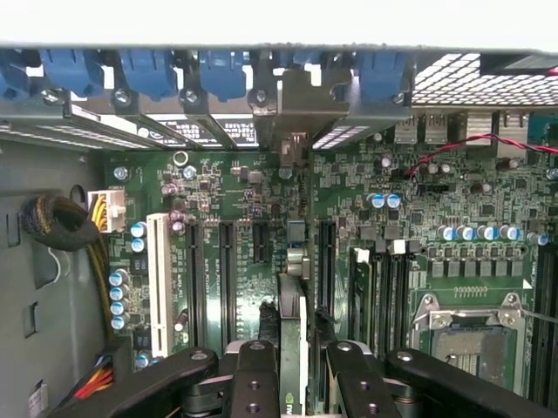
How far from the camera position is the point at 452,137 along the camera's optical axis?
19.7 cm

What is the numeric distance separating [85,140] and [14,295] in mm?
74

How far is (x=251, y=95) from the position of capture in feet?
0.333

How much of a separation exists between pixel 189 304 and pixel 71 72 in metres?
0.159

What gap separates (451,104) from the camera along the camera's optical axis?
0.174 metres

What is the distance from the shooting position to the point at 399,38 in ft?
0.198

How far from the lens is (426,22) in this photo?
0.198 feet

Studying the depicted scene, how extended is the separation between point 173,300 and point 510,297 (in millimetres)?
219

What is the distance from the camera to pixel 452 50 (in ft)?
0.207

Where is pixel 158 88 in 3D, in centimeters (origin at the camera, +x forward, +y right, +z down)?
(9.1, -3.2, -3.3)

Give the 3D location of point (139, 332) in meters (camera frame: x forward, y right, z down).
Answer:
(0.214, -0.087, 0.075)

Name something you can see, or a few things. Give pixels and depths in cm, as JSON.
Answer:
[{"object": "gpu", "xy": [293, 340], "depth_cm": 13.6}, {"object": "green motherboard", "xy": [243, 199], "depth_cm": 21.2}]

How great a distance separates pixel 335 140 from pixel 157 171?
11.1 cm

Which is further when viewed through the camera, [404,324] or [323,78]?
[404,324]

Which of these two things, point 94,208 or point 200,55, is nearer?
point 200,55

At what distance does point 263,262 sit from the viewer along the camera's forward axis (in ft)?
0.691

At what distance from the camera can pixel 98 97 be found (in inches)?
3.94

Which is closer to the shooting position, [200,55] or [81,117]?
[200,55]
